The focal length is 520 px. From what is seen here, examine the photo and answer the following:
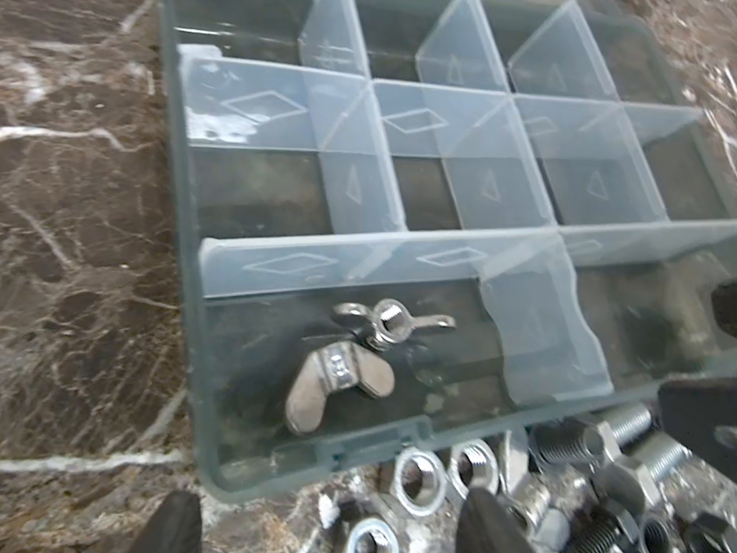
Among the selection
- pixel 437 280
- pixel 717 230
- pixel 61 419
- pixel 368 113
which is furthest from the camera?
pixel 717 230

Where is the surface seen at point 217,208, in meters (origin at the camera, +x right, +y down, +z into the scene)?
(-0.066, -0.028, 0.221)

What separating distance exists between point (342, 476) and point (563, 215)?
190 millimetres

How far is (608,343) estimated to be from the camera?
0.983ft

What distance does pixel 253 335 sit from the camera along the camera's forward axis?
8.33 inches

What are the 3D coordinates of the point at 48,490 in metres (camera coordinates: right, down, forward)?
(-0.104, 0.064, 0.169)

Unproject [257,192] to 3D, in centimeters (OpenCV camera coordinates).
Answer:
(-5.1, -3.6, 23.2)

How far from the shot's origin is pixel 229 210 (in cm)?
22.3

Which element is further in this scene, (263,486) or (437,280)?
(437,280)

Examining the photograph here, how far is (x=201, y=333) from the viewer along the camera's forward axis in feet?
0.517

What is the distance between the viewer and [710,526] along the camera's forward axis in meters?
0.270

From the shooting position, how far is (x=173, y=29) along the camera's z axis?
18.3 cm

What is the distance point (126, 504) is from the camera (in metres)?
0.178

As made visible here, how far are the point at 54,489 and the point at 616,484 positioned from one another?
229mm

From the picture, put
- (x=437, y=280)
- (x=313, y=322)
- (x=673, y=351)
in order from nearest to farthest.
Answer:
(x=313, y=322)
(x=437, y=280)
(x=673, y=351)

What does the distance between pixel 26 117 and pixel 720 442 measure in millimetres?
257

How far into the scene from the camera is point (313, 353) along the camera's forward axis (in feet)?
0.667

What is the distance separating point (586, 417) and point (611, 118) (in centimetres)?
14.0

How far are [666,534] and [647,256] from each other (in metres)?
0.138

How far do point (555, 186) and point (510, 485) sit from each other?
6.40 inches

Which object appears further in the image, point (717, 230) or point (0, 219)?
point (717, 230)

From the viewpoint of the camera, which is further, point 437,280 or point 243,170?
point 437,280

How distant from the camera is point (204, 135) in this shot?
216 mm
